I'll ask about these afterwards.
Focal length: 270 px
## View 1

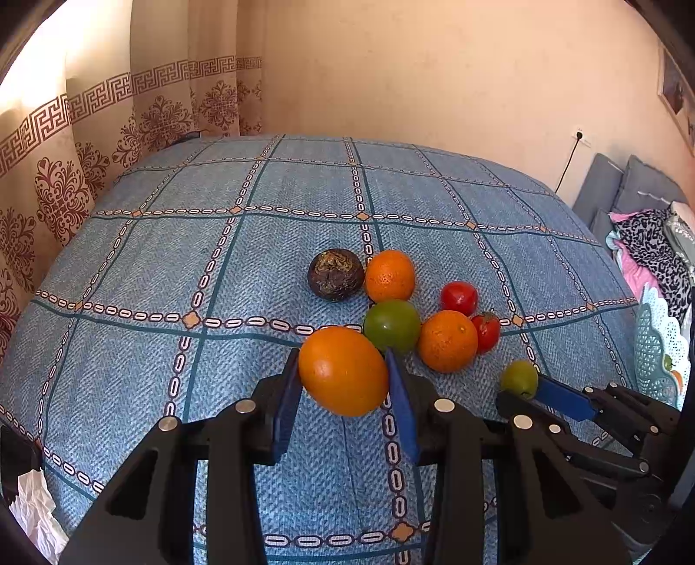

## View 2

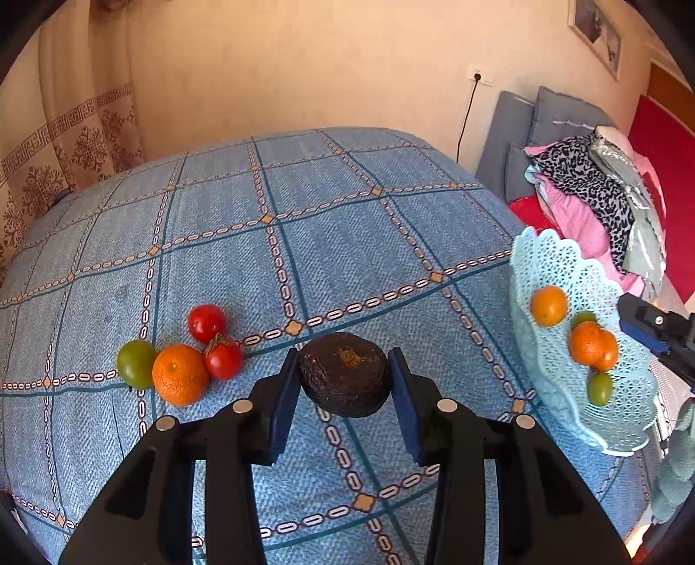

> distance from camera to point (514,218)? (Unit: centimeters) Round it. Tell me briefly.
The camera sees point (514,218) at a depth of 31 cm.
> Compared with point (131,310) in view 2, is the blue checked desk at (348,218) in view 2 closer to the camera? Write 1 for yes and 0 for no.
0
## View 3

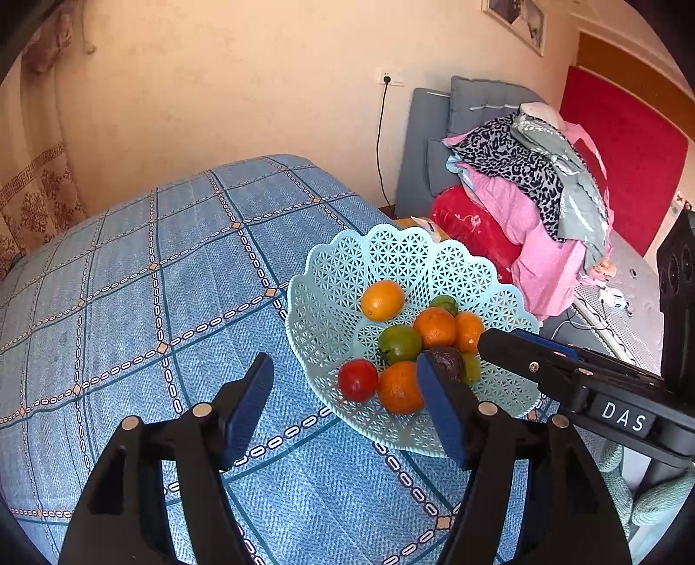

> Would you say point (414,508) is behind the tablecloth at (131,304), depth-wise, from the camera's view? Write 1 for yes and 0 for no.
0
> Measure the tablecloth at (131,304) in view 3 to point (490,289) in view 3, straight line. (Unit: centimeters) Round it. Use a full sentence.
The actual distance between the tablecloth at (131,304) in view 3 and point (490,289) in view 3 is close to 40 cm.
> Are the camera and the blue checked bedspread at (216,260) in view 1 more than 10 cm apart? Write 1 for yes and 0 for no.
1
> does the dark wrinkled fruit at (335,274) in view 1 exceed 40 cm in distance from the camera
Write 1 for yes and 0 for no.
0
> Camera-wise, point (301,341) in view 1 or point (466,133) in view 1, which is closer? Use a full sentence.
For point (301,341) in view 1 versus point (466,133) in view 1, closer to the camera is point (301,341) in view 1.
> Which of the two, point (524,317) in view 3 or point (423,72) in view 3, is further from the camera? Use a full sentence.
Looking at point (524,317) in view 3 and point (423,72) in view 3, the one further back is point (423,72) in view 3.
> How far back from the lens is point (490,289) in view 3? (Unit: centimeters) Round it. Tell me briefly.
The depth of point (490,289) in view 3 is 25 cm.
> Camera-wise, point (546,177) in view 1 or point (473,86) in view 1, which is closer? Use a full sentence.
Of point (546,177) in view 1 and point (473,86) in view 1, the one in front from the camera's view is point (473,86) in view 1.
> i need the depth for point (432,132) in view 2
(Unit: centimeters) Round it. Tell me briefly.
Point (432,132) in view 2 sits 112 cm from the camera.
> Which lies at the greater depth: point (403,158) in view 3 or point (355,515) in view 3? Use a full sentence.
In terms of distance to the camera, between point (403,158) in view 3 and point (355,515) in view 3 the larger belongs to point (403,158) in view 3.
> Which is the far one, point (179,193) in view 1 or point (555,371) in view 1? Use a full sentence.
Comparing how far point (179,193) in view 1 and point (555,371) in view 1 are from the camera, the farther is point (179,193) in view 1.
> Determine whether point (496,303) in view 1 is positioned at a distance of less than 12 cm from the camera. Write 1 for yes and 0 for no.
0
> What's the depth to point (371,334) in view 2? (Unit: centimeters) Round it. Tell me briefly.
Point (371,334) in view 2 is at a depth of 19 cm.
